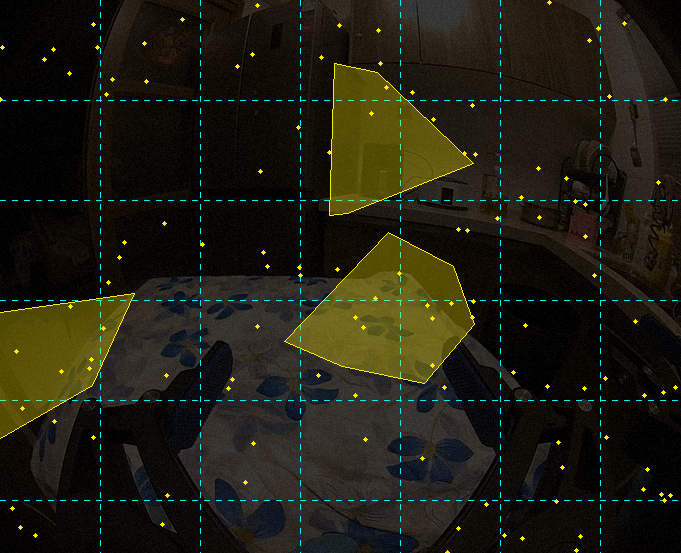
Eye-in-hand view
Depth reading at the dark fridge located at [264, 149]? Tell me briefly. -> Its depth is about 96.6cm.
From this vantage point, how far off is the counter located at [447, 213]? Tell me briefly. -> Looks like 96.3cm.
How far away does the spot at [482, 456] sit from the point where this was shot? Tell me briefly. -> 21.2cm, roughly.
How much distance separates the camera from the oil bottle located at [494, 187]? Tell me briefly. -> That's 108.5cm.
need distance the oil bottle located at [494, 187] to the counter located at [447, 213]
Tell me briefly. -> Best guess: 41.0cm.
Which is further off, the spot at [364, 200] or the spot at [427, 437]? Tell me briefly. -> Farther: the spot at [364, 200]
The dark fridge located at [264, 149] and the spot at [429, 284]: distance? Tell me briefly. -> They're about 89.6cm apart.
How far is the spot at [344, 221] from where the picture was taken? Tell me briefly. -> Approximately 109.4cm.
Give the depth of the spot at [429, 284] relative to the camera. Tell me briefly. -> About 104.9cm.
